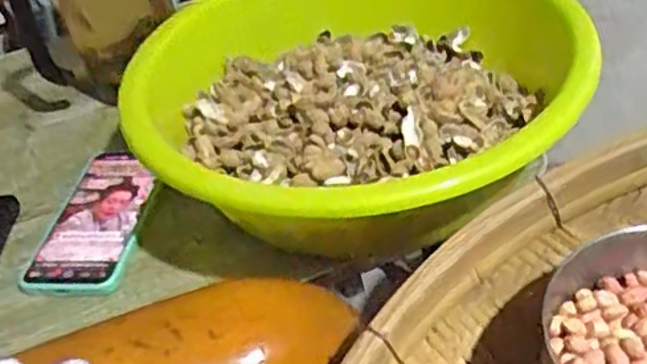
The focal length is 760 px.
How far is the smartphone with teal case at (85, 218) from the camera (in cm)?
60.8
